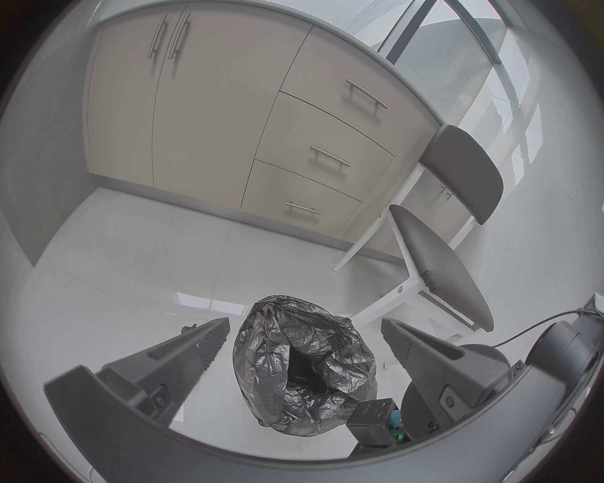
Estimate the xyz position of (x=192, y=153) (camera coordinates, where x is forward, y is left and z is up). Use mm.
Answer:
(436, 359, 295)

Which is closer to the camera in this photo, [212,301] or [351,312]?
[212,301]

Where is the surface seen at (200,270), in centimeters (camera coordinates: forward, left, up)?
(50.3, 34.7, -9.8)

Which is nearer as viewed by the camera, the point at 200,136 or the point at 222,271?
the point at 200,136

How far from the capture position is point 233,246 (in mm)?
634

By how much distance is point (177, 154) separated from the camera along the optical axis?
0.426 metres

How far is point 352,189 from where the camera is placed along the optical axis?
23.71 inches

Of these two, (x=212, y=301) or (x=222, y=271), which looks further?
(x=222, y=271)

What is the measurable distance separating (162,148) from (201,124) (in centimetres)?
17.5

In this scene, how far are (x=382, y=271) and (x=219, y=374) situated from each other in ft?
3.324

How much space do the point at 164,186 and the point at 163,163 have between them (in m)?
0.100

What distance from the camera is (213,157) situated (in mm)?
461

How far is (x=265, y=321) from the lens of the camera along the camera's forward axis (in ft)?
0.810

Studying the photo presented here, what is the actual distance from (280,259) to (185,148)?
557mm

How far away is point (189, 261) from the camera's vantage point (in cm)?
50.1

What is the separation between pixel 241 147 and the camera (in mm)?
453

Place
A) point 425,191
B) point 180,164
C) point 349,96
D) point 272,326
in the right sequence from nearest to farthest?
1. point 272,326
2. point 349,96
3. point 180,164
4. point 425,191

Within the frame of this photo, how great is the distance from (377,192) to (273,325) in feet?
2.034

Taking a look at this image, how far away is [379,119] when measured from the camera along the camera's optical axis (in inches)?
16.14

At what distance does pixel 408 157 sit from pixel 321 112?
371 millimetres

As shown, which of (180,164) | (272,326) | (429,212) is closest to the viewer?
(272,326)

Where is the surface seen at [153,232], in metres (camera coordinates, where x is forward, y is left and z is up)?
(0.494, 0.569, 0.038)

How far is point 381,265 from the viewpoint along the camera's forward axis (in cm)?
104.2
